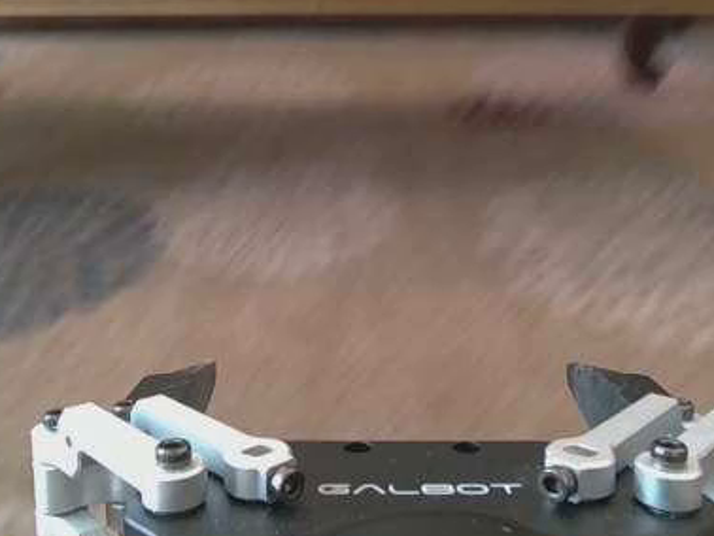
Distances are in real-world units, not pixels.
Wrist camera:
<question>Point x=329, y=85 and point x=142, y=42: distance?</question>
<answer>Around 0.60 m</answer>
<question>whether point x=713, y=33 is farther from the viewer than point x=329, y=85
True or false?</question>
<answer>True</answer>
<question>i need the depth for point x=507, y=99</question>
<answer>Around 1.43 m</answer>
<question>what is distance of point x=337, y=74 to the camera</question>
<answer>Around 1.57 m</answer>
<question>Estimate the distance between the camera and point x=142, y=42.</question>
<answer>Around 1.81 m</answer>
